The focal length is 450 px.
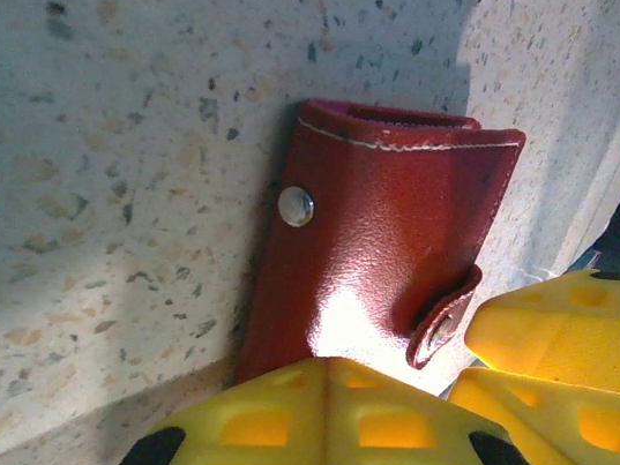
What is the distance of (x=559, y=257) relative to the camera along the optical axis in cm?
37.0

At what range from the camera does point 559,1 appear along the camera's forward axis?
0.13 m

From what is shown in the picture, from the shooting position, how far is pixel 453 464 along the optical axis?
5.6 centimetres

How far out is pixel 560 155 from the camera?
0.22 m

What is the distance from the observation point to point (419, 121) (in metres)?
0.09

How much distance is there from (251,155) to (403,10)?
0.04 meters

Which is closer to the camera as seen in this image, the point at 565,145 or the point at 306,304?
the point at 306,304

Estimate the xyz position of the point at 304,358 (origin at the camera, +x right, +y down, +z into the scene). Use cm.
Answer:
(-0.1, 2.4, 8.7)

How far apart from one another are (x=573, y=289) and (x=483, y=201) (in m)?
0.04

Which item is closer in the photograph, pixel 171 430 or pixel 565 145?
pixel 171 430

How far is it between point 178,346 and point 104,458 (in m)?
0.02

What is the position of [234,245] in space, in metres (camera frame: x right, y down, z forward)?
(-0.013, 0.002, 0.080)

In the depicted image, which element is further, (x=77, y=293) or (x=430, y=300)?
(x=430, y=300)

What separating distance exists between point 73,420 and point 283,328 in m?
0.04

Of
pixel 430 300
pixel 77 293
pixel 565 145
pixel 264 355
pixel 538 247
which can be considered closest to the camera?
pixel 77 293

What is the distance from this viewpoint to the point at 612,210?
0.51 meters

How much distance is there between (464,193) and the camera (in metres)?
0.10

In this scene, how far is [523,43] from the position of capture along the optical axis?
0.13m

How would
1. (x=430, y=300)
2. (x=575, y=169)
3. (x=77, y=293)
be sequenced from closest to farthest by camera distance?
(x=77, y=293) < (x=430, y=300) < (x=575, y=169)

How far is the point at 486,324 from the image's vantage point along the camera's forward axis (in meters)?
0.12

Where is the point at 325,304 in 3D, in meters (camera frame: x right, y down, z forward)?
(0.003, 0.013, 0.081)

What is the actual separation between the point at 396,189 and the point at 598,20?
0.15m

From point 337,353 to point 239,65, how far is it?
0.06 metres
